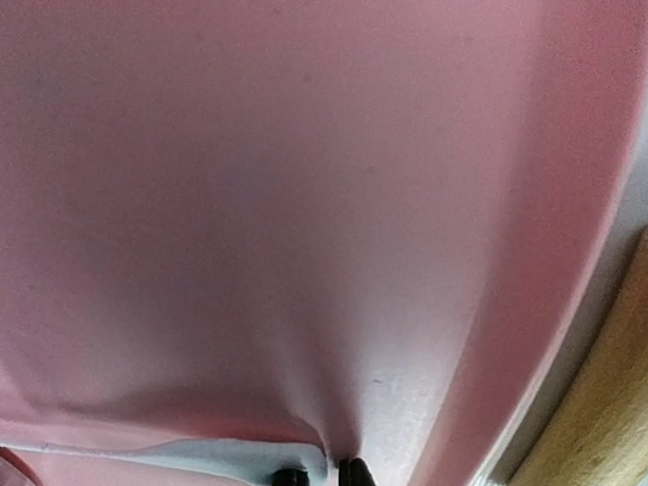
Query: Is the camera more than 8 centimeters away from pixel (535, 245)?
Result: no
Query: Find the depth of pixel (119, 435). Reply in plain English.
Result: The range from the camera to pixel (119, 435) is 8.0 centimeters.
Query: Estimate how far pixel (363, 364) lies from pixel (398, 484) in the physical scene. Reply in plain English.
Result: Pixel (363, 364) lies at a distance from pixel (398, 484) of about 5.2 centimeters.
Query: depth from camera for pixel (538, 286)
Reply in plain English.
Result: From the viewpoint of this photo, pixel (538, 286) is 6.8 centimeters away.
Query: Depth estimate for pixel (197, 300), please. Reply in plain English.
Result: The range from the camera to pixel (197, 300) is 6.3 centimeters.
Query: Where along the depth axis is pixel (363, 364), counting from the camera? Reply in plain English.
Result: From the lens, pixel (363, 364) is about 7.4 centimeters away.
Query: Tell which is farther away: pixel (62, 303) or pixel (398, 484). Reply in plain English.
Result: Looking at pixel (62, 303) and pixel (398, 484), the one further back is pixel (398, 484).
